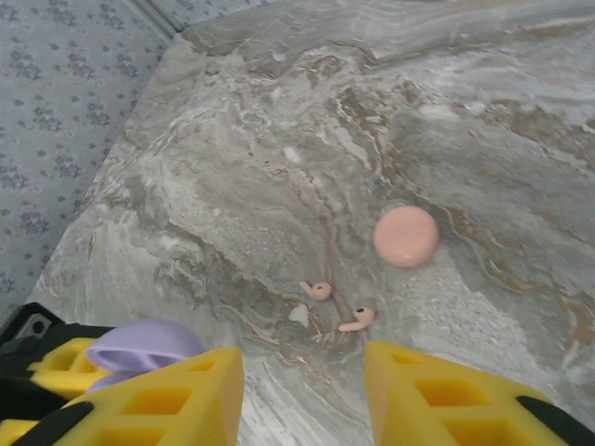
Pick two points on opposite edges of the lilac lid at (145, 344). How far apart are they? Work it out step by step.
Physical size ≈ 3.9 cm
Edge pixels: (93, 363), (188, 330)
Size in the image = √((188 − 93)² + (363 − 330)²) = 101 px
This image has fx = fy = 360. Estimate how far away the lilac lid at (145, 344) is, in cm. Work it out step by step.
Distance = focal length × physical size / size in the image = 360 × 3.9 / 101 = 13.9 cm
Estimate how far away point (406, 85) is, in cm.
35.9
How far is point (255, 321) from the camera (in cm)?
34.2
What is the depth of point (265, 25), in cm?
55.5
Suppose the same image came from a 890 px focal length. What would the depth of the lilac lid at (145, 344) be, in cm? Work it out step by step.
Distance = focal length × physical size / size in the image = 890 × 3.9 / 101 = 34.4 cm
